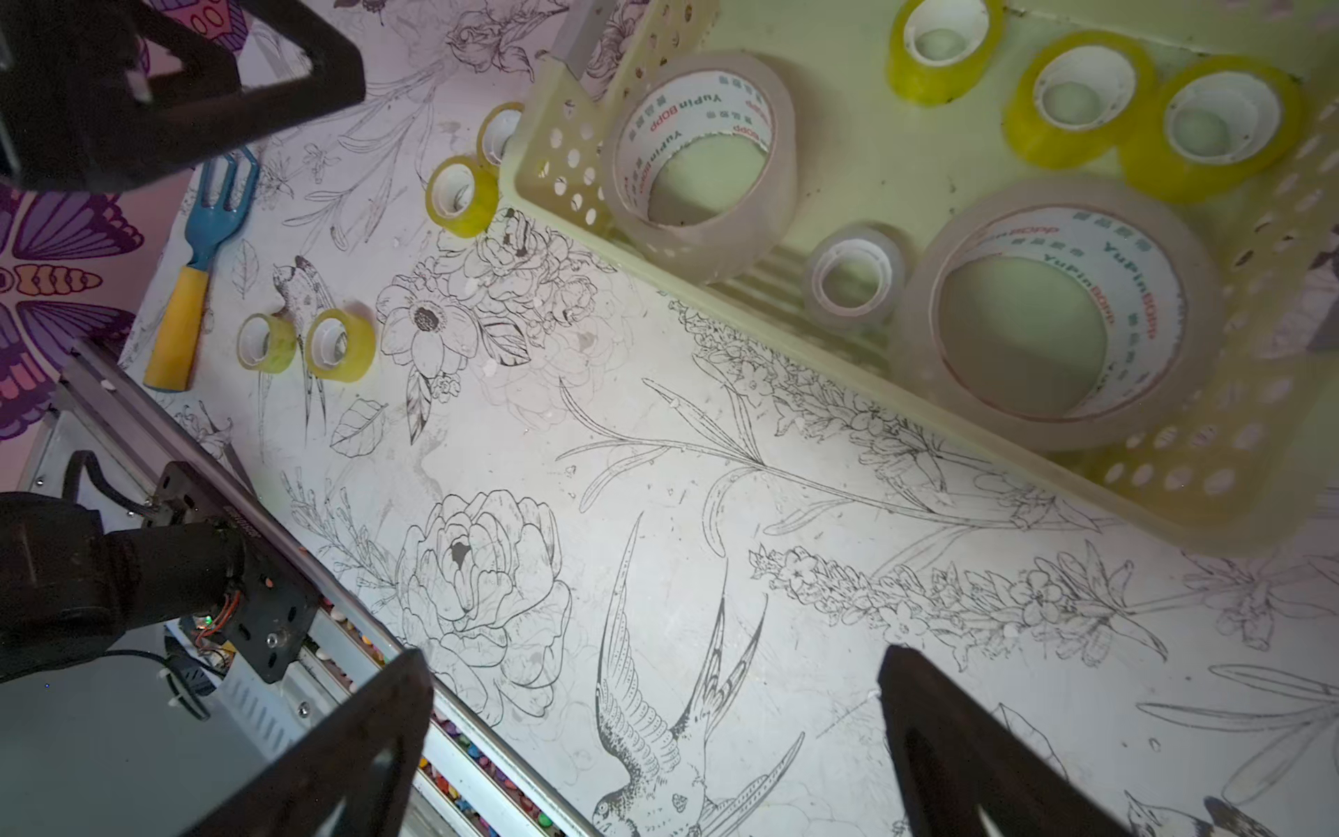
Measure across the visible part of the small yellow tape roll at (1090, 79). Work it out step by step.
Physical size ≈ 5.0 cm
Opposite edges: (1028, 68), (1130, 132)
Size in the image = sqrt((1130 - 1028)^2 + (132 - 68)^2) = 120 px
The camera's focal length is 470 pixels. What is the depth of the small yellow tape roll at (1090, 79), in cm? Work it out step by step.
Distance from the camera = focal length * physical size / size in the image = 470 * 5.0 / 120 = 19.6 cm
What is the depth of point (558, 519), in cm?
28.7
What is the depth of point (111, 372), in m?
0.454
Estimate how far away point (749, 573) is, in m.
0.248
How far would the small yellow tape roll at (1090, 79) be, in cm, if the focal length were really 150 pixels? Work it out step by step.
Distance from the camera = focal length * physical size / size in the image = 150 * 5.0 / 120 = 6.2 cm
